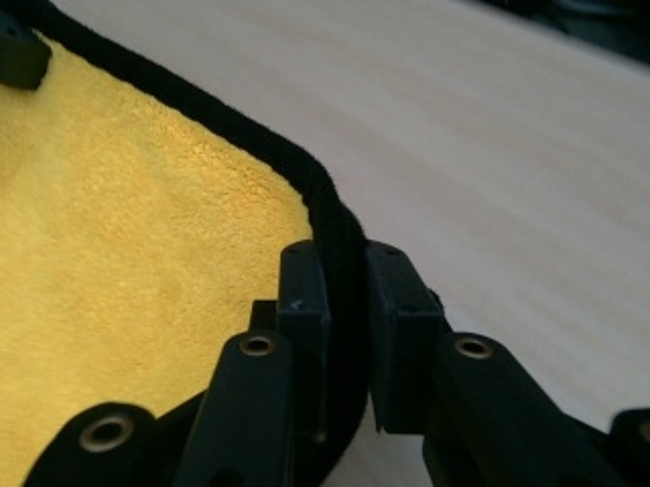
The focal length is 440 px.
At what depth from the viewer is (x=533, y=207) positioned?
207 millimetres

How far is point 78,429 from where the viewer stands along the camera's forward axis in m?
0.052

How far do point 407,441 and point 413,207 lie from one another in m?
0.102

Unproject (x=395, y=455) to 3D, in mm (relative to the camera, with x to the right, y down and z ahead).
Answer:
(23, 70, 146)

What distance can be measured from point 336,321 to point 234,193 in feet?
0.153

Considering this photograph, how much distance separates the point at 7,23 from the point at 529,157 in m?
0.225

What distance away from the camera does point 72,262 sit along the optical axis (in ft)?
0.502

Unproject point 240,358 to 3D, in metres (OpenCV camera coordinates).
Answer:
(-0.012, 0.017, 0.063)

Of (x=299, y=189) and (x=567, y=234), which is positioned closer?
(x=299, y=189)

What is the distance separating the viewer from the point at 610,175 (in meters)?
0.219

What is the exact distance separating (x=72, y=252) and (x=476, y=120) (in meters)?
0.206

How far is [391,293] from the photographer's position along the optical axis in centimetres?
7.8

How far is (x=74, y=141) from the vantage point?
15.0 centimetres

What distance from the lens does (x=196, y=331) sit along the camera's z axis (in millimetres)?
118

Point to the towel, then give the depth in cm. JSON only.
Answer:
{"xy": [90, 266], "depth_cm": 15.0}

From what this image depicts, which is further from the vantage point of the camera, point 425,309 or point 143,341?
point 143,341

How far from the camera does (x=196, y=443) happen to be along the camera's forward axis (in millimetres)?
49
